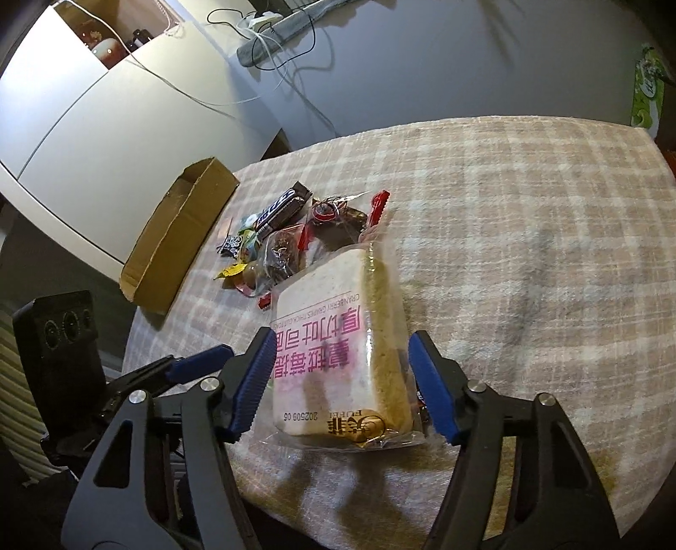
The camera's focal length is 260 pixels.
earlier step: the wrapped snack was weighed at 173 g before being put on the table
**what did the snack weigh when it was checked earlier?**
173 g

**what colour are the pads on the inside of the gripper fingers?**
blue

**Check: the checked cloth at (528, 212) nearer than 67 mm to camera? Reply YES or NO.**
NO

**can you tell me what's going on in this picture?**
a black gripper is reaching over a table with a checked cloth, with its fingers on either side of a wrapped bread-like item with pink print. behind that there's a small pile of wrapped snacks and an open brown box. white cabinets and some loose cables are in the background.

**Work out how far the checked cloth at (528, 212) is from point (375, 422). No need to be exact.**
178 mm

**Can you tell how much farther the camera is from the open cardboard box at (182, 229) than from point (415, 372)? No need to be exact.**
226 mm

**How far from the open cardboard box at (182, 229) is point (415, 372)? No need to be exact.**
359 mm

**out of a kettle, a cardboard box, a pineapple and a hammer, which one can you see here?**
box

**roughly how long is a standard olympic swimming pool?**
50 metres

